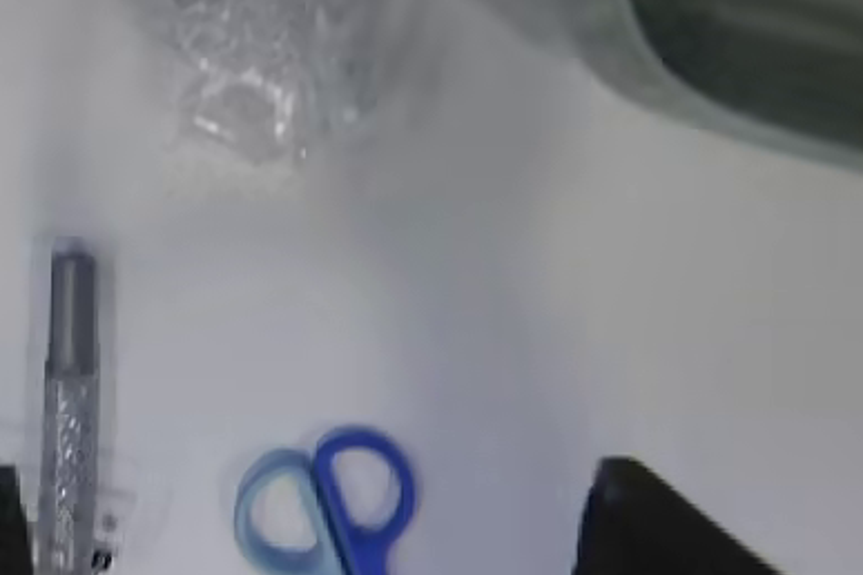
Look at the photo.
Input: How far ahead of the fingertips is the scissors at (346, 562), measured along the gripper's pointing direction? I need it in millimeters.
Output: roughly 154 millimeters
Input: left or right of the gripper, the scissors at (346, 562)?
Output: right
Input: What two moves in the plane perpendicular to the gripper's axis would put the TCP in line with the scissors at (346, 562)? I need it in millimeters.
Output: right: 16 millimeters, down: 137 millimeters
